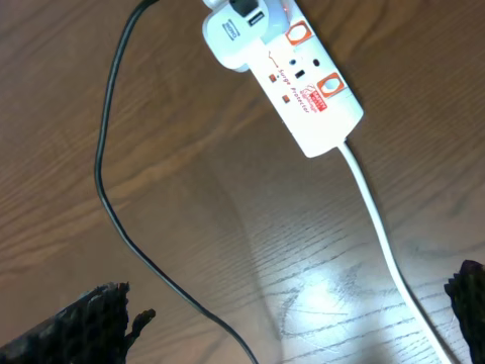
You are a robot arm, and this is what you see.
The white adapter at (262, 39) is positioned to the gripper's left.
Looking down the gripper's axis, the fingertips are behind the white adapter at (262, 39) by 0.215 m.
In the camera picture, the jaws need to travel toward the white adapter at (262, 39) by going up.
